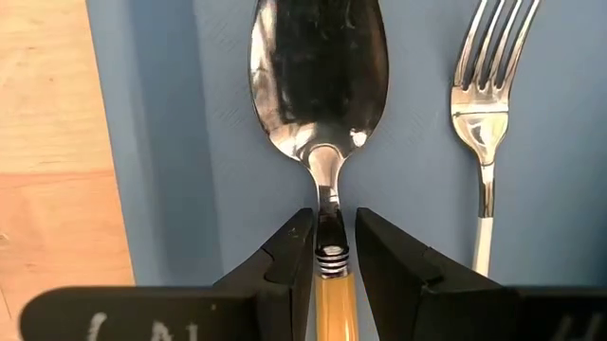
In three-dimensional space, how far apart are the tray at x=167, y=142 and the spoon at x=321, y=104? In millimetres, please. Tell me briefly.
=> They're about 51 mm apart.
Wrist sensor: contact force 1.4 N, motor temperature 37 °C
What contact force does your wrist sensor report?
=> 1.4 N
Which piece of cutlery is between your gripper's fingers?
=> The spoon
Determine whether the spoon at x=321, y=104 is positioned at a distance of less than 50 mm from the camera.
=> no
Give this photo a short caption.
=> Gripper over a spoon beside a fork
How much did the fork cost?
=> I can't tell the fork's price from a photo.
